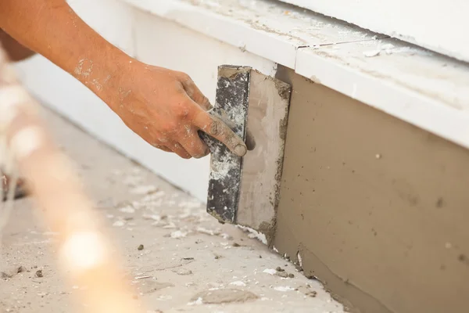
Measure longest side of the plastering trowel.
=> 19.5 cm
